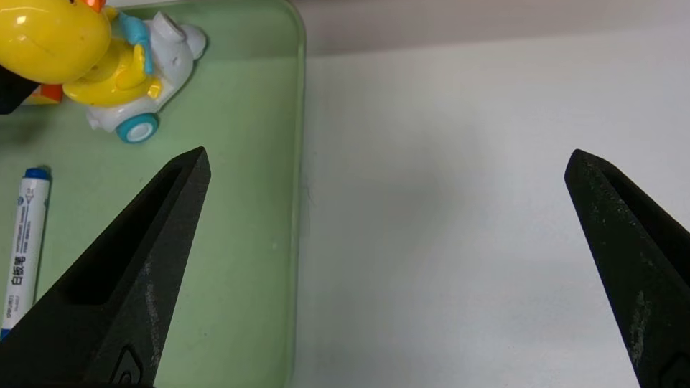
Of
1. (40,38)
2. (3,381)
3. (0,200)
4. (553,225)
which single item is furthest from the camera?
(0,200)

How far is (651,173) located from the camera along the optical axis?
0.25 m

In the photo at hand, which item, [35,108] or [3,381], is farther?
[35,108]

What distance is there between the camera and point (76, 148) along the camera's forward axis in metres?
0.33

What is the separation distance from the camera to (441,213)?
10.55 inches

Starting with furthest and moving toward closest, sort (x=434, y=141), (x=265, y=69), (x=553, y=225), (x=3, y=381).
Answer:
1. (x=265, y=69)
2. (x=434, y=141)
3. (x=553, y=225)
4. (x=3, y=381)

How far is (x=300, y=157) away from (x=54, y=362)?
22.6 centimetres

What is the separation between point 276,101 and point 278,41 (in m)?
0.04

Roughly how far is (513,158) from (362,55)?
11.3cm

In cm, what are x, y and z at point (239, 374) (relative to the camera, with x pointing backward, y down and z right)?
(-27.4, 10.6, -6.2)

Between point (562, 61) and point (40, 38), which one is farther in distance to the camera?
point (562, 61)

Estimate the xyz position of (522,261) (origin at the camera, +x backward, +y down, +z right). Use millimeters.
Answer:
(-254, 37, 97)

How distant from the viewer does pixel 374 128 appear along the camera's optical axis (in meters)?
0.29

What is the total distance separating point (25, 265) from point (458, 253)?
27.7 centimetres

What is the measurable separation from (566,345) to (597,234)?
15.9 centimetres

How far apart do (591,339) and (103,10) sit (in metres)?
0.30

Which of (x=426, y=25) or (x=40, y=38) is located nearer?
(x=40, y=38)

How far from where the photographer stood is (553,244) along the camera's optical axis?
0.25 meters

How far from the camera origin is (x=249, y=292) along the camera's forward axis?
0.28 meters

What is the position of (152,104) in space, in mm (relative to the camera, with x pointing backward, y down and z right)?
(-294, -57, -121)

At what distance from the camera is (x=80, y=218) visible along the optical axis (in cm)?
31.5

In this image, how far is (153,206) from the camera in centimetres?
10.2

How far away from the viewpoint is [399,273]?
26.6cm
